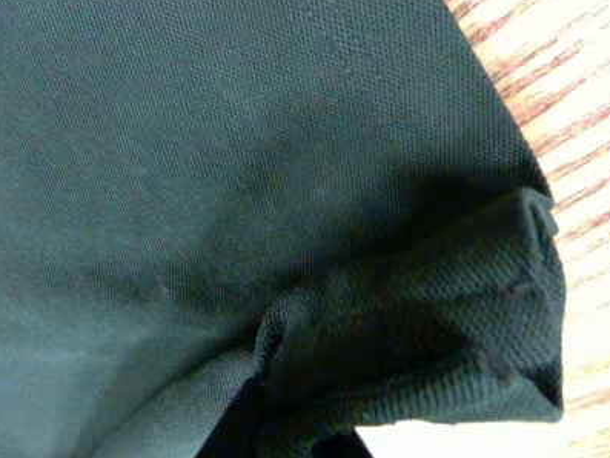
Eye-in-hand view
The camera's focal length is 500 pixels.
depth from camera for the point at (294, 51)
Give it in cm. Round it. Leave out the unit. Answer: 10
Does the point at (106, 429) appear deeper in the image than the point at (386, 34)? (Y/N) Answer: Y.
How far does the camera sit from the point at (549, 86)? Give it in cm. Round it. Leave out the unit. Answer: 10
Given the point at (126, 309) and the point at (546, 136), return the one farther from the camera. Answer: point at (126, 309)
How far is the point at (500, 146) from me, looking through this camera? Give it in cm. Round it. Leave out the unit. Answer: 10
